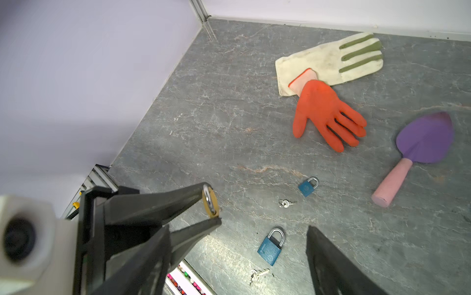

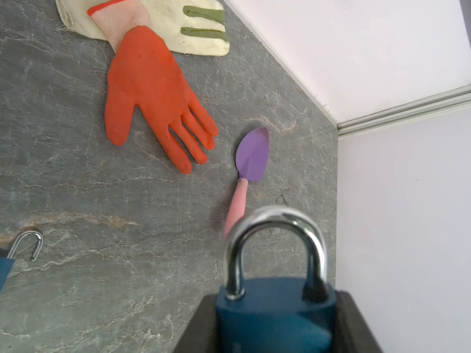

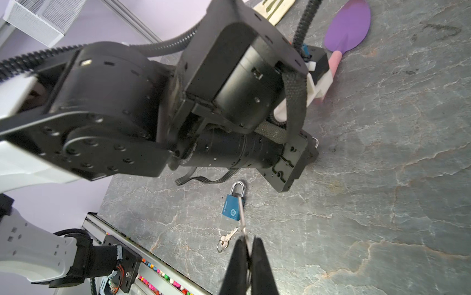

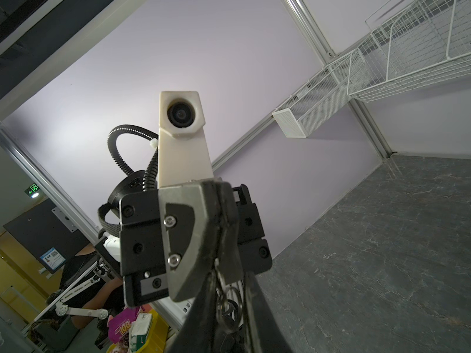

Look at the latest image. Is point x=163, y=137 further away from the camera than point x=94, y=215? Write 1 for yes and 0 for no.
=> 0
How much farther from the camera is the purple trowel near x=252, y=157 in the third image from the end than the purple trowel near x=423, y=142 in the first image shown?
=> 17.2 cm
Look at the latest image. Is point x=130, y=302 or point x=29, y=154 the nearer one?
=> Point x=130, y=302
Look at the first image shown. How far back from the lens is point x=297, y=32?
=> 52.3 cm
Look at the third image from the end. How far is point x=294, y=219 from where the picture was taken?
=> 8.1 cm
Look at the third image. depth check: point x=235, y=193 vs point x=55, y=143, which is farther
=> Point x=235, y=193
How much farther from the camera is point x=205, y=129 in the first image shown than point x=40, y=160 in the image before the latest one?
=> 39.6 cm
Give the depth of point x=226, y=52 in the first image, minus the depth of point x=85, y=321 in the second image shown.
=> 30.4 cm
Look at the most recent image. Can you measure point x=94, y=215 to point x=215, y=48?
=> 69.9 cm
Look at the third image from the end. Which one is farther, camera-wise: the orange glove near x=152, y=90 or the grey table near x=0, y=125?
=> The orange glove
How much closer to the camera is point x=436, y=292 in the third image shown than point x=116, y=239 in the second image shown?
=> 15.4 cm
